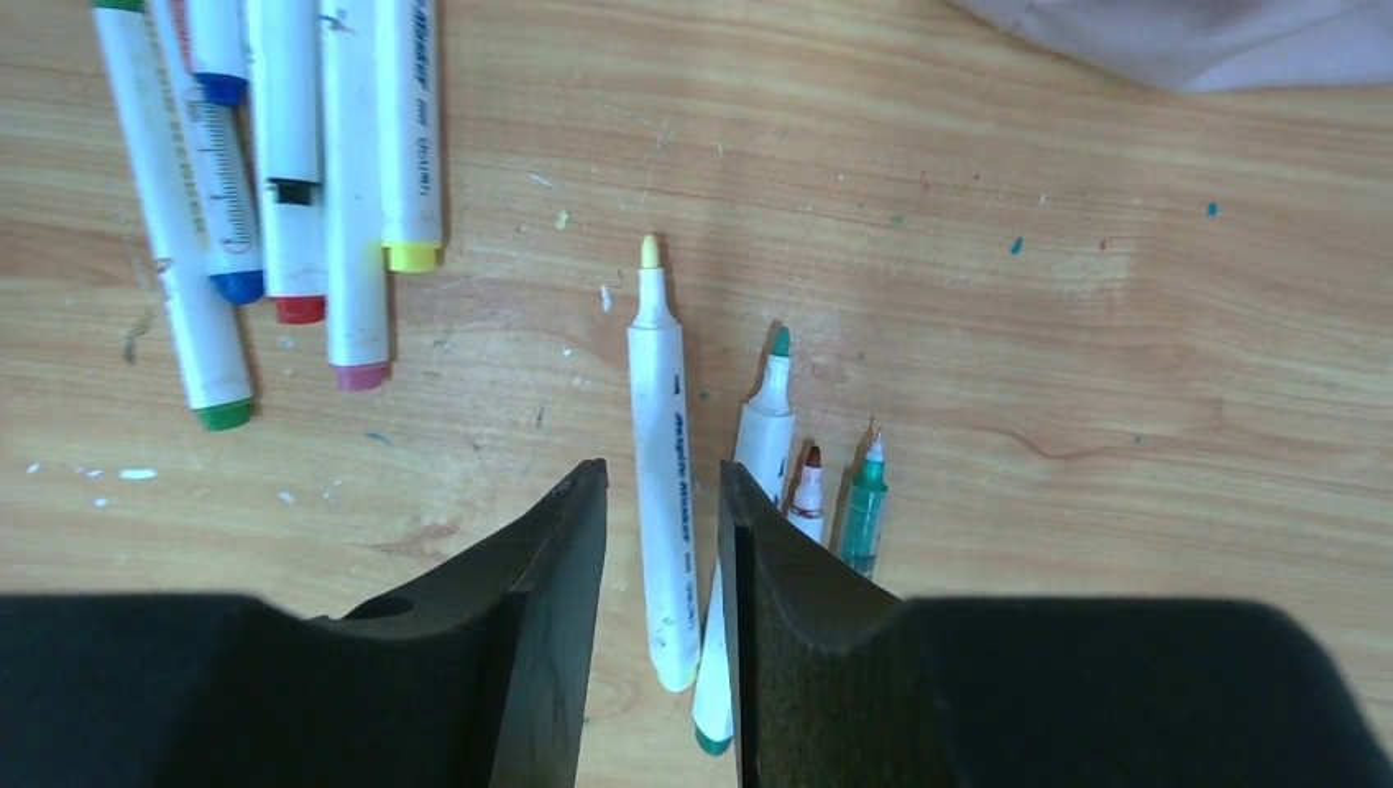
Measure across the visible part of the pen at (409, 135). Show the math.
Actual size ~ 1.3 cm
Edges: (378, 136), (439, 135)
Size in the image = sqrt((439 - 378)**2 + (136 - 135)**2) = 61 px
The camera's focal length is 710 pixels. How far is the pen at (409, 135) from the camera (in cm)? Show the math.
Depth = focal length * actual size / size in the image = 710 * 1.3 / 61 = 15.1 cm
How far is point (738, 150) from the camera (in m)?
0.162
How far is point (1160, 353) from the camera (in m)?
0.170
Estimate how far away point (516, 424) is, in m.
0.175
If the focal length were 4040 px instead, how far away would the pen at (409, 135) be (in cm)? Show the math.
Depth = focal length * actual size / size in the image = 4040 * 1.3 / 61 = 86.1 cm
